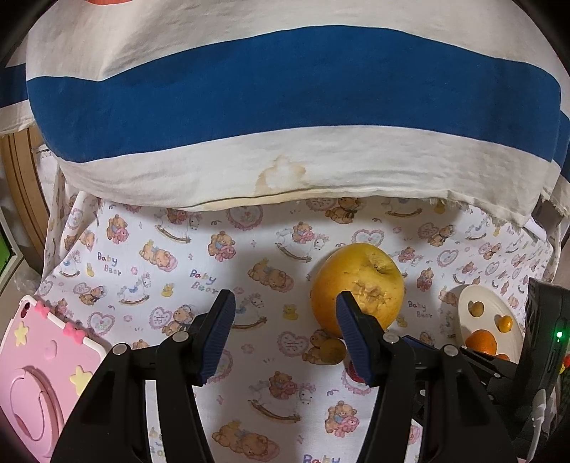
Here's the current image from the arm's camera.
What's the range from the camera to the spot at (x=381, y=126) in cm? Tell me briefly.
Somewhere near 10.5 cm.
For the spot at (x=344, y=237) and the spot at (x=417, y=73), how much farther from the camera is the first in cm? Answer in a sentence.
The gap is 14.1 cm.
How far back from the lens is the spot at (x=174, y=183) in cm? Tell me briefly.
11.5 cm or so.
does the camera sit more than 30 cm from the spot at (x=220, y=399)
no
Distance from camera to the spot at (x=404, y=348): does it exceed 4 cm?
yes
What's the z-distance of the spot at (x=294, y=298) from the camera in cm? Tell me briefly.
Roughly 22.1 cm from the viewpoint.
